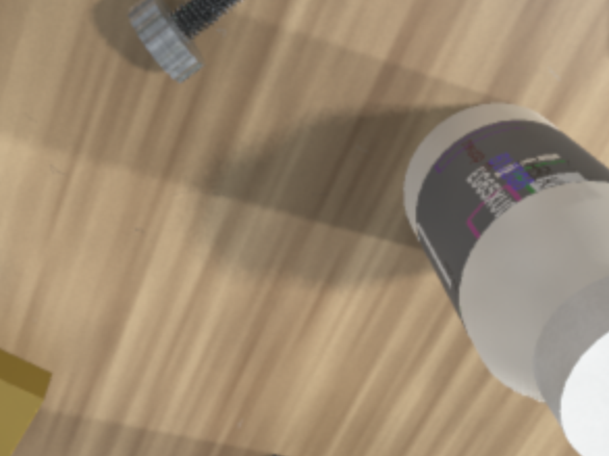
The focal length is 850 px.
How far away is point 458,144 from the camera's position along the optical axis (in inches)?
7.71

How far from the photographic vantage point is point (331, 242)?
0.727ft

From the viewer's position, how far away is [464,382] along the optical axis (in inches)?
9.52

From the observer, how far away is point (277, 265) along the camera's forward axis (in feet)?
0.730

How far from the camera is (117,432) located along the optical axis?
23.8 cm

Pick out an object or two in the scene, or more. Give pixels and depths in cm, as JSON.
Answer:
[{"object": "bottle", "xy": [576, 290], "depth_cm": 14.1}, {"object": "bolt", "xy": [181, 26], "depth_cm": 18.5}]

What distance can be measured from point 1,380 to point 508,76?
147 millimetres

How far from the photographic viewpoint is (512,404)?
246 mm

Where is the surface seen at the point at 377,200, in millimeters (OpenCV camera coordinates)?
(18, -7, 218)

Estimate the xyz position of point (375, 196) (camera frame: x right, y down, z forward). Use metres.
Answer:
(0.018, -0.008, 0.218)

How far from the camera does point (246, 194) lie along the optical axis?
0.214m

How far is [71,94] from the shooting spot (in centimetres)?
20.1
